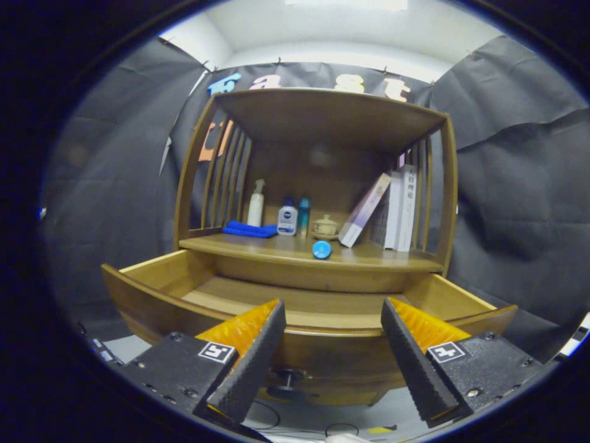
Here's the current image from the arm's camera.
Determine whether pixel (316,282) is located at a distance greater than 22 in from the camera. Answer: no
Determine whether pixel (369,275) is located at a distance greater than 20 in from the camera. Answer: no
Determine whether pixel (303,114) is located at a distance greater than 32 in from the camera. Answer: no
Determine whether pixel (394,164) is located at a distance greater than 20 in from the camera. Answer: yes
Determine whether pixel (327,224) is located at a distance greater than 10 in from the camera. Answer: yes
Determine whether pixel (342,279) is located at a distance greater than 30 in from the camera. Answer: no
